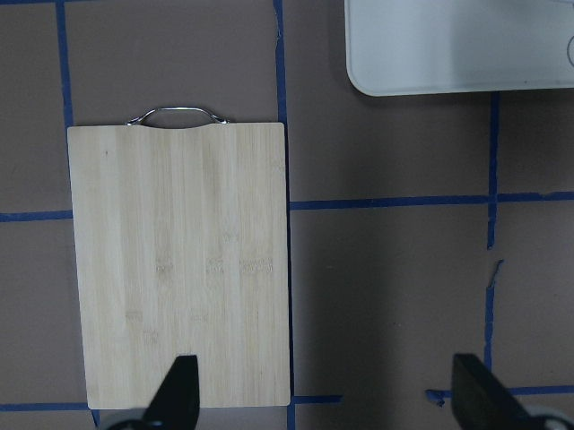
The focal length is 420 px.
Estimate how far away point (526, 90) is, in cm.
46.4
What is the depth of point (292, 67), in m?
0.461
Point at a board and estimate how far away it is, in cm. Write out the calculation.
Position in the image: (180, 210)
Edges: (77, 268), (287, 263)
Span in the image = sqrt((287 - 77)**2 + (268 - 263)**2) = 210 px
Real span ~ 23.8 cm
Distance = focal length * real span / span in the image = 420 * 23.8 / 210 = 47.6 cm
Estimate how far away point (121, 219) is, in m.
0.465
